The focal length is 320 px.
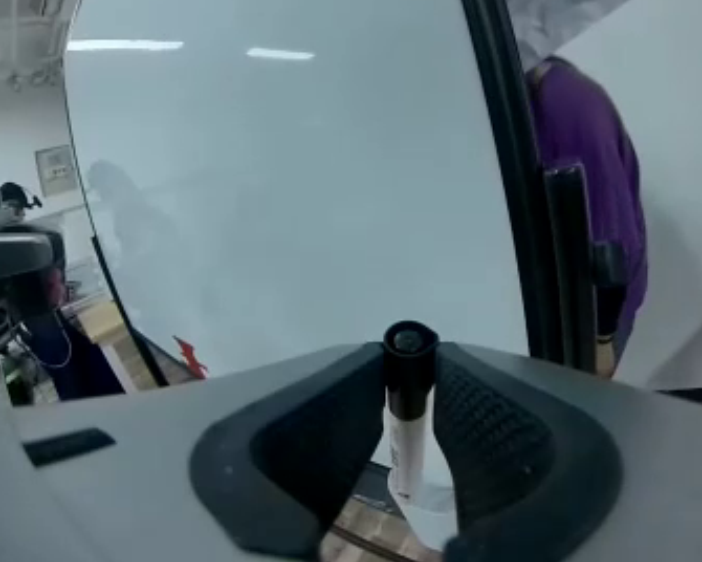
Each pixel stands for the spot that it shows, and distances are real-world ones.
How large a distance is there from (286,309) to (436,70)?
0.260 m

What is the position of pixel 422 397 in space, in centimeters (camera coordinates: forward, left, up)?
(11.6, -2.5, -4.4)

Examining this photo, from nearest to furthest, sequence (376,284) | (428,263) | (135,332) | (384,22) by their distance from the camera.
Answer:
(384,22), (428,263), (376,284), (135,332)

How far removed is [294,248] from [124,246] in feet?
2.039

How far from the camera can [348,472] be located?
0.320ft

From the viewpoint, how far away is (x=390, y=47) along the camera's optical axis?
0.146 m

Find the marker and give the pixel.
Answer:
[411, 430]

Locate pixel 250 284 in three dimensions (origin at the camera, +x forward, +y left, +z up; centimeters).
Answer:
(35.2, 11.0, -0.6)

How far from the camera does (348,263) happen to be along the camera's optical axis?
0.244m

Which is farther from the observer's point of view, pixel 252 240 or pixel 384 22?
pixel 252 240

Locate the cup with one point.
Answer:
(424,504)

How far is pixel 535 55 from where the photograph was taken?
0.421 ft

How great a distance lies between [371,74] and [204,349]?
544 mm

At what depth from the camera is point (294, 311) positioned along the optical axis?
320mm

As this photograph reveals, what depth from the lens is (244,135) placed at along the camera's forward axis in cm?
25.4

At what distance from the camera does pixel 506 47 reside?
111 mm

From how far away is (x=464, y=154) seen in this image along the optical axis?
0.501 feet

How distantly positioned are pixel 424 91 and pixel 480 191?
0.214 ft

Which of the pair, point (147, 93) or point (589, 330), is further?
point (147, 93)
